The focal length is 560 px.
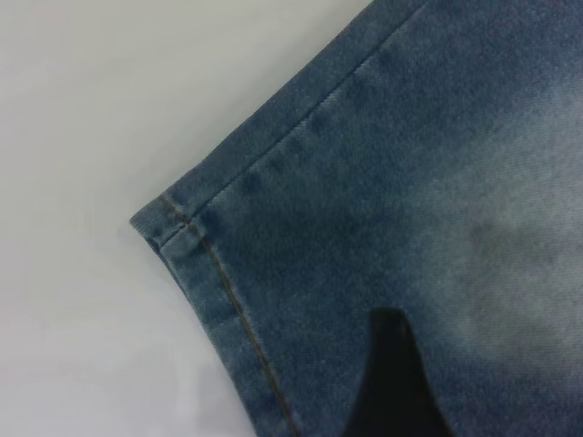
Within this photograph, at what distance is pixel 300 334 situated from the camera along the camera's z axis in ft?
0.677

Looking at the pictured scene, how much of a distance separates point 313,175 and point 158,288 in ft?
0.273

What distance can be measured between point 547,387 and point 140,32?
218mm

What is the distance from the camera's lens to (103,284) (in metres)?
0.236

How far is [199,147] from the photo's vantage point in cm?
24.1

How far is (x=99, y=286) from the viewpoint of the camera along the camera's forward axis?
236 millimetres

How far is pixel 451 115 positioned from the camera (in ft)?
0.665

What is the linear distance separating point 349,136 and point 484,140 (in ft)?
0.158

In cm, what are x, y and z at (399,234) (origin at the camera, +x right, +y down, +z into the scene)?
(3.7, 0.3, 20.2)

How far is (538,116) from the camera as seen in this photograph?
0.654 feet

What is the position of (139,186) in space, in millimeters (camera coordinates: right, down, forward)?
(-68, -17, 241)

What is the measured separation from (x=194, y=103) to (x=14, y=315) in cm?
11.7

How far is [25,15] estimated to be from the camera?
0.254 meters

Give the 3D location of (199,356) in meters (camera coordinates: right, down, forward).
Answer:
(-0.040, 0.054, 0.230)

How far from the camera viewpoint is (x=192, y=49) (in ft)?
0.805

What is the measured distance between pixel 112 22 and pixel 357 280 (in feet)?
0.525

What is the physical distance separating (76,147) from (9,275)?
6.1 cm

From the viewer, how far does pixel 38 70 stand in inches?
9.83
